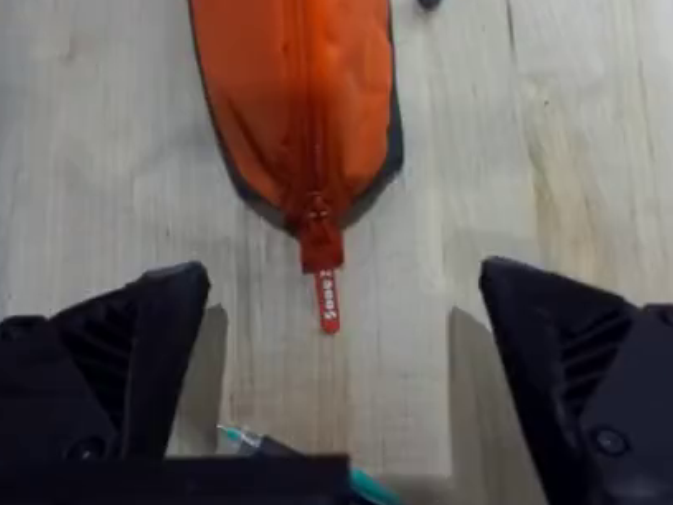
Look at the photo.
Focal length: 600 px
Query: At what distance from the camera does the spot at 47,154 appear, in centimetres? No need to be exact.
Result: 26
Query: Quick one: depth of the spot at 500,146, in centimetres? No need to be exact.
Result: 28
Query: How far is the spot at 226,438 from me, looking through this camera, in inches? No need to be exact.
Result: 10
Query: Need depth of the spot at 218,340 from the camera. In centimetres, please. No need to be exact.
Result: 25
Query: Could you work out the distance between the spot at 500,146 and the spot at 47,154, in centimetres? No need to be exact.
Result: 20
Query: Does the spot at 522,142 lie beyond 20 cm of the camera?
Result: Yep.
